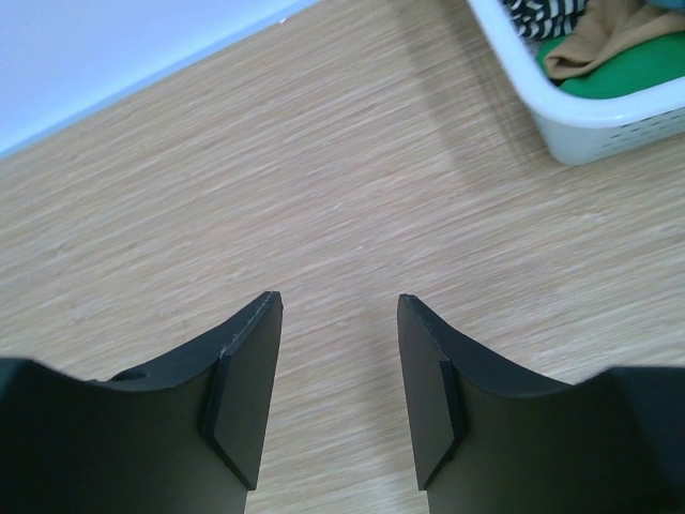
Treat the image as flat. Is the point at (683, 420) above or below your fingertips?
Below.
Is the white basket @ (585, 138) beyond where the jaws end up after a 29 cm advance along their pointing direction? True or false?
False.
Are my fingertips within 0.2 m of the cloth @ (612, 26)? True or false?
False.
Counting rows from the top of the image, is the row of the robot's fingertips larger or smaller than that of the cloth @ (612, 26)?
Larger.
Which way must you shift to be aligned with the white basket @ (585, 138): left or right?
Right.
